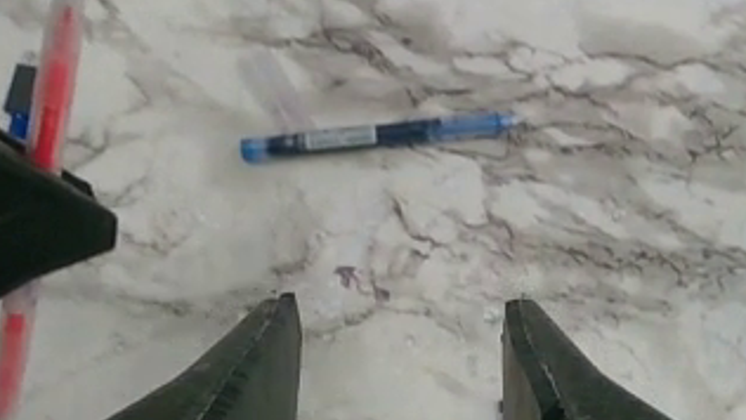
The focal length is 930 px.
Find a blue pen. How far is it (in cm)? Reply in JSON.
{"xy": [376, 133], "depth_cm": 39.3}
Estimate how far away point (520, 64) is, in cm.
41.0
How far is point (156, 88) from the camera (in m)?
0.409
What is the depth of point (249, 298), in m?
0.384
